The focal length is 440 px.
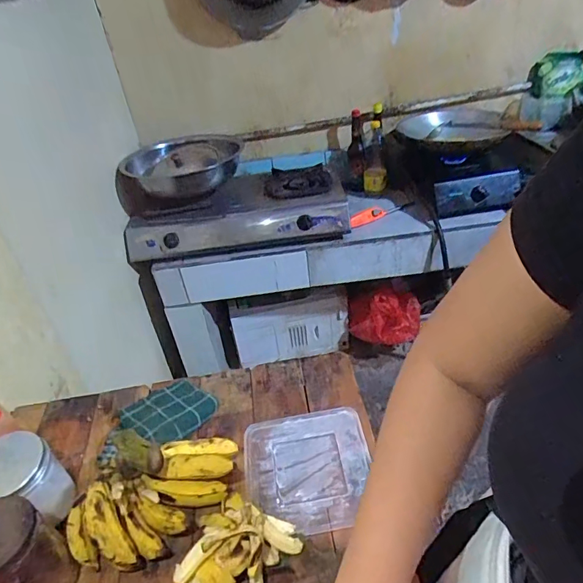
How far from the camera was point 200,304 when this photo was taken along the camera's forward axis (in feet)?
4.822

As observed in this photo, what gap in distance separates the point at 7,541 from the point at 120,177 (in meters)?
1.041

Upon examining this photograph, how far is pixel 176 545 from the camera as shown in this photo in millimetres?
553

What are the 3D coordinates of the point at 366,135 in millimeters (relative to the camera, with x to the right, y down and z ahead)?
(280, -585, 1658)

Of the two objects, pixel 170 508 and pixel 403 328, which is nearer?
pixel 170 508

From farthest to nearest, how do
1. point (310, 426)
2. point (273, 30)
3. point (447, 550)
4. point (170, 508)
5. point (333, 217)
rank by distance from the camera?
point (273, 30), point (333, 217), point (310, 426), point (170, 508), point (447, 550)

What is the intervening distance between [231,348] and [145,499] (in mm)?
1127

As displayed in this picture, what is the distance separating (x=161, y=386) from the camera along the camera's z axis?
0.744 metres

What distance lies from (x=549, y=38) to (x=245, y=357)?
1.590 meters

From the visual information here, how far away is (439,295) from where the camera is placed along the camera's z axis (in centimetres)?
173.9

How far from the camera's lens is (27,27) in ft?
2.506

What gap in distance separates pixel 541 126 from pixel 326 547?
1.531 meters

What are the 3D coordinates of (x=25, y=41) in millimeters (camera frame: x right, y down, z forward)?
(-490, -461, 815)

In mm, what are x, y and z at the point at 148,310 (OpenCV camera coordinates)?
(-465, 60, 1435)

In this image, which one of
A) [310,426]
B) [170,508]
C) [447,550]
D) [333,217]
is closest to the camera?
[447,550]

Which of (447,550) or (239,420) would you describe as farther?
(239,420)

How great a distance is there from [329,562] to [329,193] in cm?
114.0

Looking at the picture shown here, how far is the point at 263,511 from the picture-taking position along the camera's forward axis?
55.4 cm

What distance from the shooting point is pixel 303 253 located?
1.400 meters

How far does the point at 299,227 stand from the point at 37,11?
0.843 m

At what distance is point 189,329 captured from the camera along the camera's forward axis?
154.4 cm

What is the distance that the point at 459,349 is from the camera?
334 mm

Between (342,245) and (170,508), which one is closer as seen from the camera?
(170,508)
